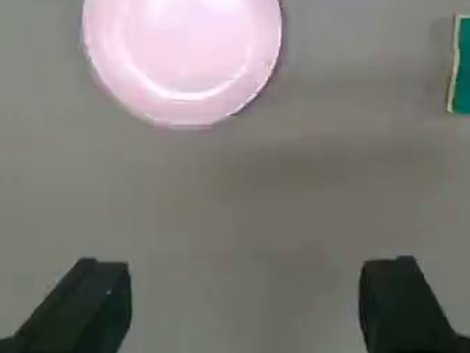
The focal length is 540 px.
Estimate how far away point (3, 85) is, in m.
0.584
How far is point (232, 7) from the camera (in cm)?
55.5
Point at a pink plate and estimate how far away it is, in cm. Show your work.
Location: (182, 6)
Endpoints: (82, 26), (281, 26)
Apparent span = 281 - 82 = 199 px
Real span ~ 20.4 cm
Distance from the camera = focal length * real span / apparent span = 540 * 20.4 / 199 = 55.4 cm
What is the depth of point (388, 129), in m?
0.579
